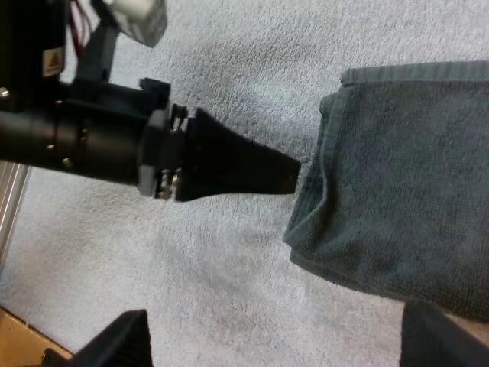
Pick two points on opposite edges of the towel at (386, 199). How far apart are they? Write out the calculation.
True size ~ 16.1 cm
Edges: (386, 66), (386, 295)
Size in the image = 295 - 66 = 229 px
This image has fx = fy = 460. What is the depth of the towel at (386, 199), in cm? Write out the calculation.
Distance from the camera = focal length * true size / size in the image = 460 * 16.1 / 229 = 32.3 cm
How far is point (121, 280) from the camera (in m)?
0.47
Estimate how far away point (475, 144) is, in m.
0.30
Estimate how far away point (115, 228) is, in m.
0.48
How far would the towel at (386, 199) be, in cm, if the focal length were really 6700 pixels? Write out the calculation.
Distance from the camera = focal length * true size / size in the image = 6700 * 16.1 / 229 = 471.0 cm
